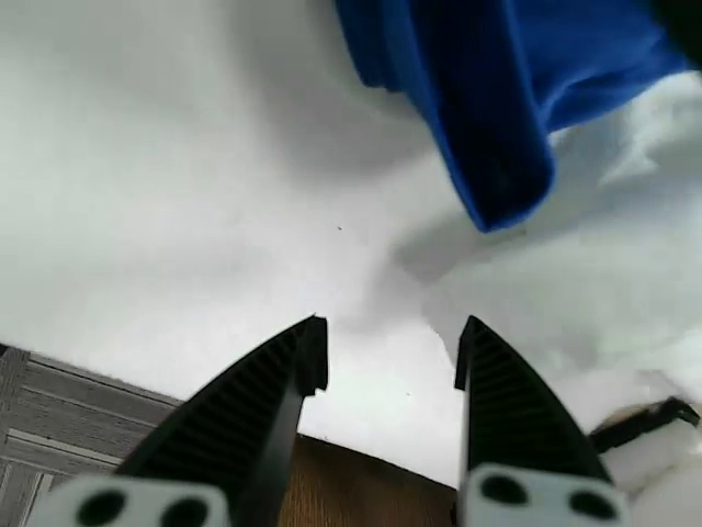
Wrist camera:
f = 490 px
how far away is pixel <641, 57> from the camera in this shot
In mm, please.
It's 116 millimetres away.
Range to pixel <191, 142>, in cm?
15.5 centimetres, roughly.
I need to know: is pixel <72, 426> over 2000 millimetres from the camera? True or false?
False.
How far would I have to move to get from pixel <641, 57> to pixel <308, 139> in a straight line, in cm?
approx 9.1 centimetres
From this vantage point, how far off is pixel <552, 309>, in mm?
Pixel <552, 309> sits about 192 millimetres away.
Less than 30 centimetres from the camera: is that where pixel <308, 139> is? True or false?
True.
